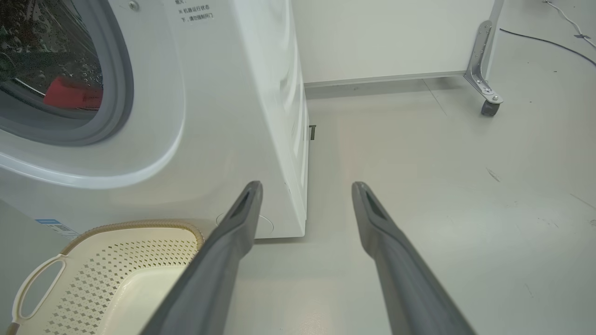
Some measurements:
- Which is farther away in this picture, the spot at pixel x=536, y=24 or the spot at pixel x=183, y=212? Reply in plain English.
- The farther one is the spot at pixel x=536, y=24.
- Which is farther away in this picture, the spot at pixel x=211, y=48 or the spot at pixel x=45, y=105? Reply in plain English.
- The farther one is the spot at pixel x=45, y=105.
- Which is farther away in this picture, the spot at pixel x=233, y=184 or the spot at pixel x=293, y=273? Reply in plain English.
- The farther one is the spot at pixel x=293, y=273.
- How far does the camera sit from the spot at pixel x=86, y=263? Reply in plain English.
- I'd say 40.1 cm.
